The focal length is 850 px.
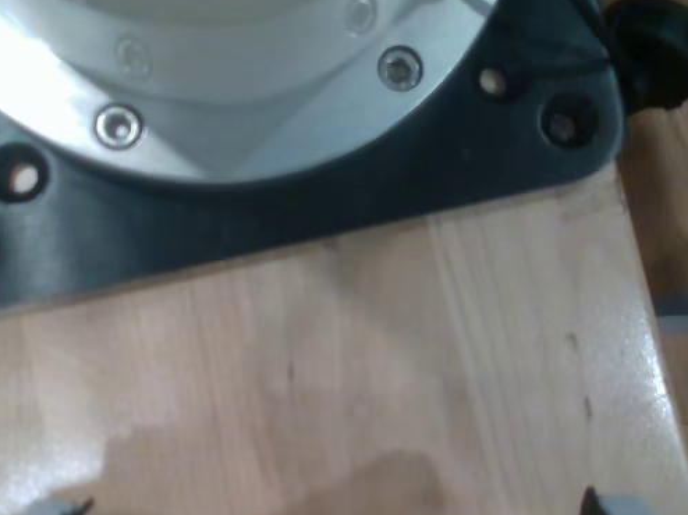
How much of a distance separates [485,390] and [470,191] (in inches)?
1.64

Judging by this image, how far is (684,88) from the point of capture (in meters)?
0.181

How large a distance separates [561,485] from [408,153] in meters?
0.076

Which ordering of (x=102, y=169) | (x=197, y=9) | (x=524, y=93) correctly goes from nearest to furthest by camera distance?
(x=197, y=9), (x=102, y=169), (x=524, y=93)

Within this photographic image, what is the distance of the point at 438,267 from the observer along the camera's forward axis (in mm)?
178

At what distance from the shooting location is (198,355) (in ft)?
0.567

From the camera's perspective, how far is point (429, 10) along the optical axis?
13.0 centimetres

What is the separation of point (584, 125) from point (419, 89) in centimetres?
4.2

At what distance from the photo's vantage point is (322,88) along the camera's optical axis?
137 mm

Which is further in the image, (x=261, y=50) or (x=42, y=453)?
(x=42, y=453)

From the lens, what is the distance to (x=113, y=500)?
0.555ft

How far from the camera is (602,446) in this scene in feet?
0.581

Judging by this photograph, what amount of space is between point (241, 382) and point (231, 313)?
0.014 m

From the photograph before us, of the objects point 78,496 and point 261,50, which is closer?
point 261,50

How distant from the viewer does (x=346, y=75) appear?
0.137 m

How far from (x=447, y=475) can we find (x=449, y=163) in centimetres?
6.4

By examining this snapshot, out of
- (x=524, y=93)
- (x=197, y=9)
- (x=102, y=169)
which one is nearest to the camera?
(x=197, y=9)

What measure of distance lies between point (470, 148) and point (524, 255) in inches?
1.01

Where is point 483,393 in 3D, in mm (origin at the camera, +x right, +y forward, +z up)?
(29, 176, -28)

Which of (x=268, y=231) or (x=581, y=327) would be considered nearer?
(x=268, y=231)

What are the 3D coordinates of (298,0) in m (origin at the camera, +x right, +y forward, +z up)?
(-0.005, 0.097, 0.029)

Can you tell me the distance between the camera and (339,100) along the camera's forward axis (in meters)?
0.146

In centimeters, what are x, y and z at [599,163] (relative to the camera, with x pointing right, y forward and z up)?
(5.3, 17.7, 1.9)
